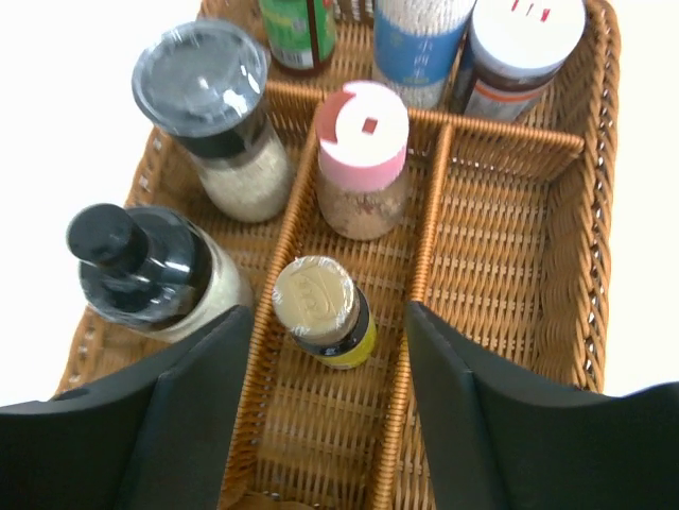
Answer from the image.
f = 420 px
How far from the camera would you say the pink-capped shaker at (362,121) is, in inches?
8.2 inches

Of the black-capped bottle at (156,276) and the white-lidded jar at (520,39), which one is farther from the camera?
the white-lidded jar

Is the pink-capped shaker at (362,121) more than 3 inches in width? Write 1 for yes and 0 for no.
0

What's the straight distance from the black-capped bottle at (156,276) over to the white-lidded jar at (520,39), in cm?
23.0 centimetres

